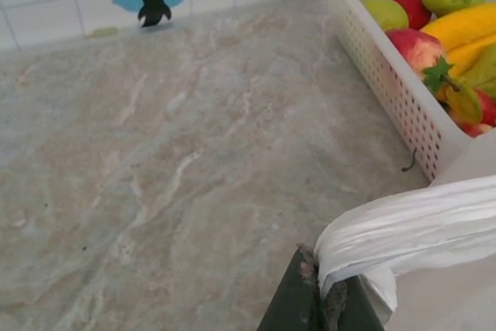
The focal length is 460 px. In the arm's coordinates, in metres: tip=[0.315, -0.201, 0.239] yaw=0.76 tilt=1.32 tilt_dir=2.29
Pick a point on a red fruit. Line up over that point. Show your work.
Red fruit: pixel (421, 49)
Spot straight below the gripper: (318, 271)
Error right in the picture: about 0.106 m
Error up in the picture: about 0.270 m
Picture right, in the arm's axes = (cos(yaw), sin(yaw)) = (cos(0.76), sin(0.76)) = (0.725, 0.689)
Picture up, in the arm's axes = (-sin(yaw), cos(yaw)) = (-0.689, 0.725)
Move = error right * picture right + error up * picture up = 0.106 * (0.725, 0.689) + 0.270 * (-0.689, 0.725) = (-0.109, 0.269) m
Target = tip + move = (0.315, -0.201) + (-0.109, 0.269) = (0.206, 0.068) m
Length of the move = sqrt((-0.109)^2 + 0.269^2) = 0.290 m
Lined up before moving (within 0.02 m)? 0.290 >= 0.02, so no
